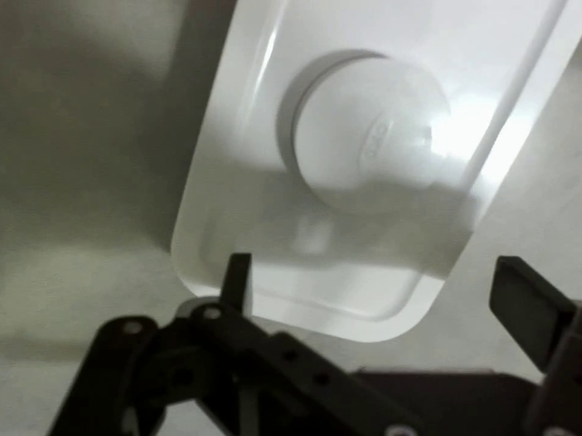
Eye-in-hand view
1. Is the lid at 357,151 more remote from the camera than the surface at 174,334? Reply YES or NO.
YES
